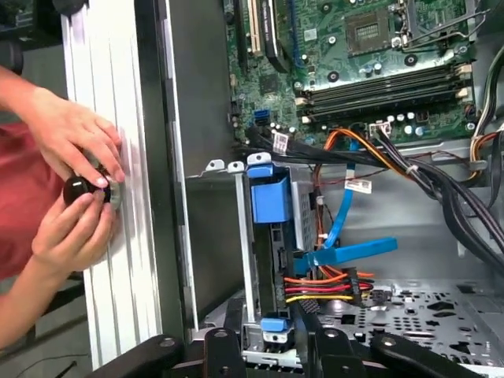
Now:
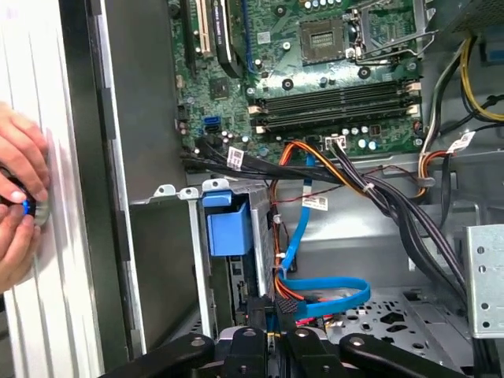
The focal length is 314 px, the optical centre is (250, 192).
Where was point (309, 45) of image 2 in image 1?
[354, 38]
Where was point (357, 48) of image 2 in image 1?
[404, 36]
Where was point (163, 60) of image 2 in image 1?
[218, 60]
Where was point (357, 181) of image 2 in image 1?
[400, 163]
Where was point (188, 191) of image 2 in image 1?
[235, 165]
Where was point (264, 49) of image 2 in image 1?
[311, 45]
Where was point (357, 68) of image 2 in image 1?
[404, 56]
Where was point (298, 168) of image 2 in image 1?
[342, 152]
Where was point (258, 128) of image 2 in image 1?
[304, 118]
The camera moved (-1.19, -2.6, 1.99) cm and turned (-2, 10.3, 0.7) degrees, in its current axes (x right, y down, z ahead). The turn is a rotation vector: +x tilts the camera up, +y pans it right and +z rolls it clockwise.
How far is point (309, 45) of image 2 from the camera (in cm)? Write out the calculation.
Match in image 1: (354, 38)
Lens distortion: small
With the camera's turn undone = (354, 38) rotated by (2, -10.3, -0.7) degrees = (294, 30)
Parallax in x = 294 - 309 = -15 px
Pixels from centre = 294 - 250 = 44 px
Depth = (focal length * move right - pixels from centre * move ahead) / parallax = (314 * (-1.19) - 44 * 1.99) / (-15) = (-373.66 - 87.56) / (-15) = -461.22 / (-15) = 30.7 cm
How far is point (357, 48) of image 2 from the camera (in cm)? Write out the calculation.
Match in image 1: (404, 36)
Lens distortion: small
With the camera's turn undone = (404, 36) rotated by (2, -10.3, -0.7) degrees = (339, 32)
Parallax in x = 339 - 357 = -18 px
Pixels from centre = 339 - 250 = 89 px
Depth = (focal length * move right - pixels from centre * move ahead) / parallax = (314 * (-1.19) - 89 * 1.99) / (-18) = (-373.66 - 177.11) / (-18) = -550.77 / (-18) = 30.6 cm
